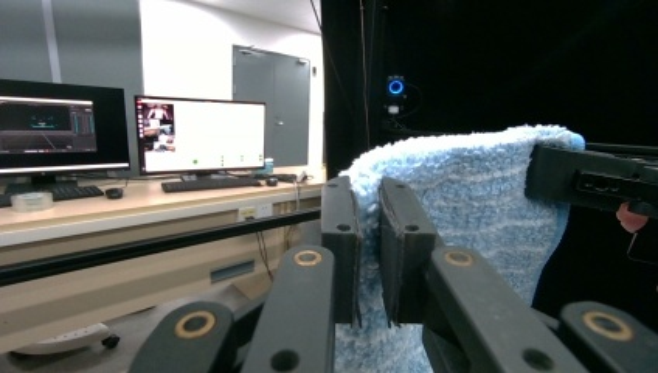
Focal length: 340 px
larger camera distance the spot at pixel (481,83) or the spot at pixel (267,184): The spot at pixel (267,184).
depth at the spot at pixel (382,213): 3.8 in.
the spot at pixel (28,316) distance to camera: 42.5 in.
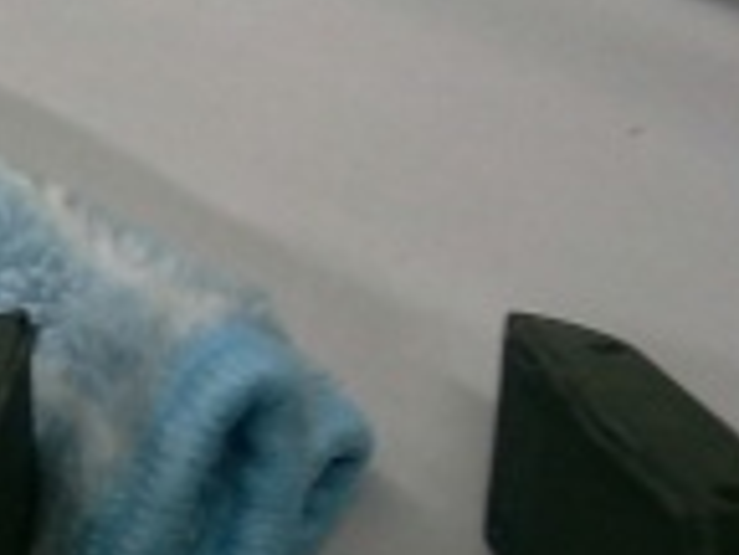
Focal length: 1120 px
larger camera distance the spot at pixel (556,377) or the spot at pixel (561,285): The spot at pixel (561,285).
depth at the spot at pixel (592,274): 5.0 in.
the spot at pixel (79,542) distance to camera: 3.0 in.
